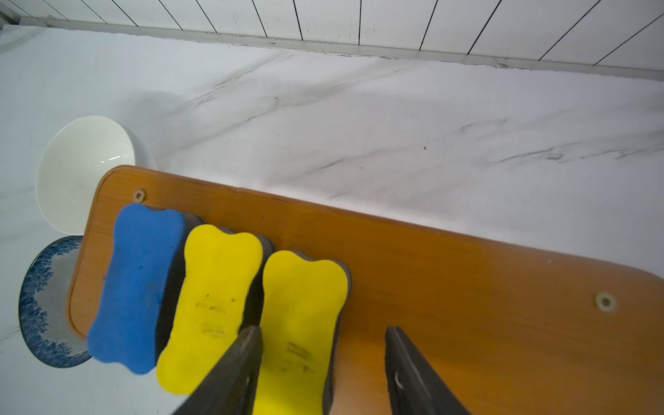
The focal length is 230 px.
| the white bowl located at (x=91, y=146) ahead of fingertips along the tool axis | 9 in |
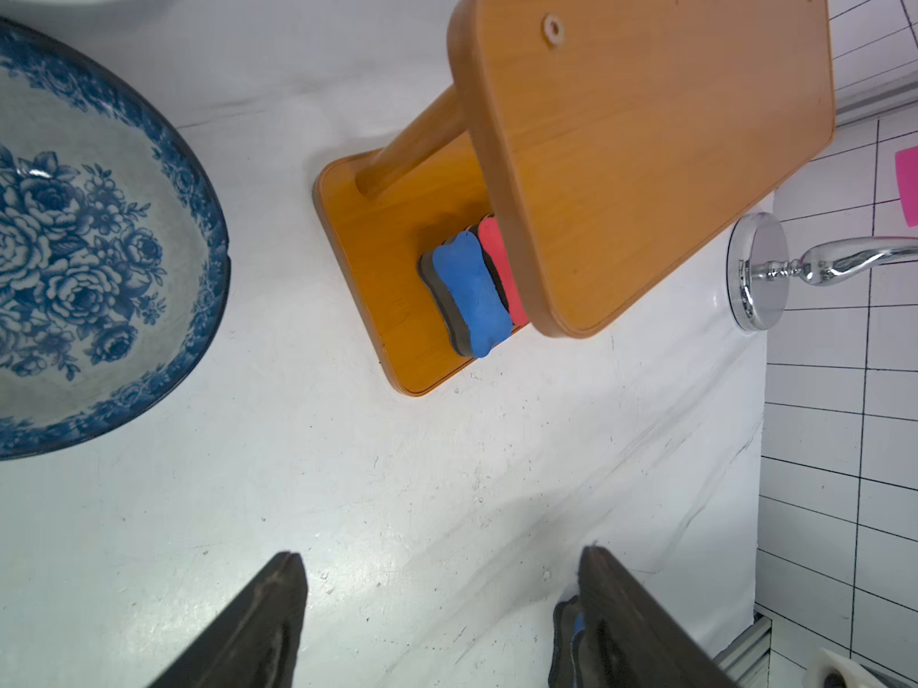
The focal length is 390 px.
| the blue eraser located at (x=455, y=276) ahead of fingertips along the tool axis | 6 in |
